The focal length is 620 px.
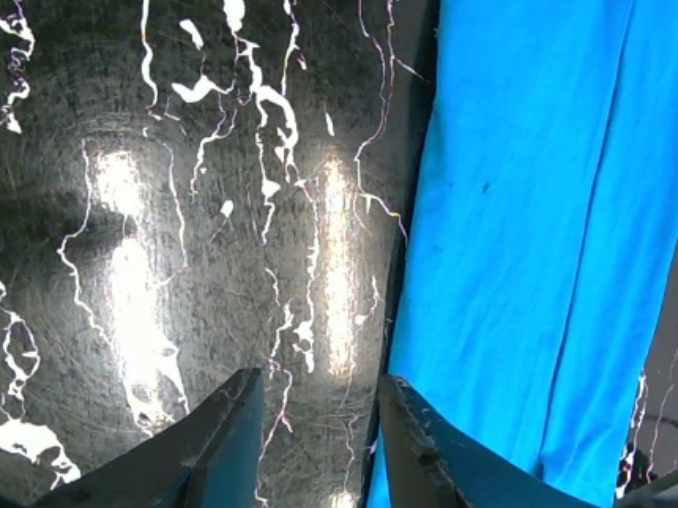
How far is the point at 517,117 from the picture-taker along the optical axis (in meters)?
0.324

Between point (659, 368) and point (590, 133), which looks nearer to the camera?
point (590, 133)

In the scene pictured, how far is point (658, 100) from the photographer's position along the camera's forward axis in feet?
1.243

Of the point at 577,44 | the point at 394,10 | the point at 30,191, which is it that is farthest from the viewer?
the point at 577,44

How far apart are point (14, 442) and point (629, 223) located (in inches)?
14.31

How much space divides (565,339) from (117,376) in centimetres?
27.5

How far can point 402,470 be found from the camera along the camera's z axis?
0.347 feet

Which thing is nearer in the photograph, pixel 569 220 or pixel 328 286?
pixel 328 286

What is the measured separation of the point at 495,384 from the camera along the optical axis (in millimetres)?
363

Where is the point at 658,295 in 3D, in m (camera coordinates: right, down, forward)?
(0.222, 0.029, 0.427)

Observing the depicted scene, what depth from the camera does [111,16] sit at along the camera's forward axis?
0.223 meters

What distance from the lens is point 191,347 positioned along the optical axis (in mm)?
263

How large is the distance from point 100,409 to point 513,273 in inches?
8.97

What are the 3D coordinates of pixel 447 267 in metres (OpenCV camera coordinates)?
(0.056, 0.007, 0.321)

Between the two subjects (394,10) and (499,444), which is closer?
(394,10)

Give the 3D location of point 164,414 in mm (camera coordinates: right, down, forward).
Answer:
(-76, 70, 262)

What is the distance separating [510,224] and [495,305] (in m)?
0.046

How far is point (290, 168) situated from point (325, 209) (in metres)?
0.026

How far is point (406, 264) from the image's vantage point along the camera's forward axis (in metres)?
0.312

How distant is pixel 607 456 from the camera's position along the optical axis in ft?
1.413

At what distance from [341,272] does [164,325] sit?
8.7cm

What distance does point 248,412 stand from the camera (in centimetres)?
12.4

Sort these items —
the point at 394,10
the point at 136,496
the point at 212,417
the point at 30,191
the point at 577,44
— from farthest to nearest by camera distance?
the point at 577,44 → the point at 394,10 → the point at 30,191 → the point at 212,417 → the point at 136,496
